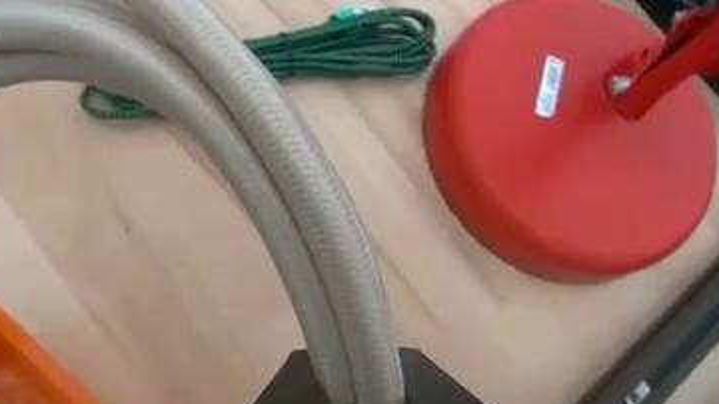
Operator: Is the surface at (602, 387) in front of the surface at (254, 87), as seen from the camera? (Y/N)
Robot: N
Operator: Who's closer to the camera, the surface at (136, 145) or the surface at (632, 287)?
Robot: the surface at (136, 145)
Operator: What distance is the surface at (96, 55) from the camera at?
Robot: 8.7 centimetres
